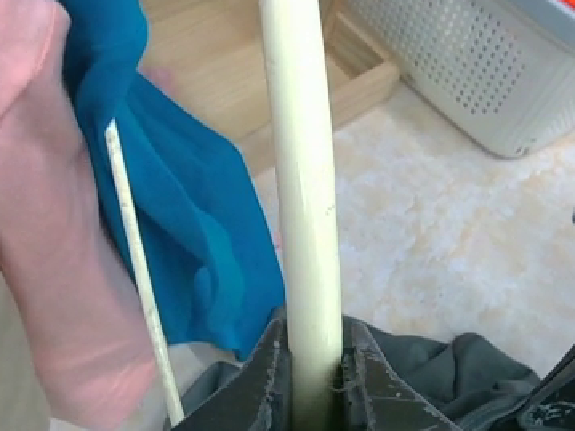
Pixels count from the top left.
### The spot at (510, 218) closer than the spot at (295, 402)?
A: No B: Yes
A

### So how far away from us is the spot at (351, 44) in this picture?
A: 338 mm B: 690 mm
B

### distance camera the spot at (148, 407)
A: 489 mm B: 324 mm
A

### i need the depth for the spot at (354, 173)
A: 1211 mm B: 644 mm
B

### Camera distance of the spot at (180, 96)?
A: 317 mm B: 220 mm C: 656 mm D: 456 mm
C

### What's the as-the-crow-flies distance from the spot at (510, 218) to the spot at (502, 76)?
A: 145 mm B: 297 mm
A

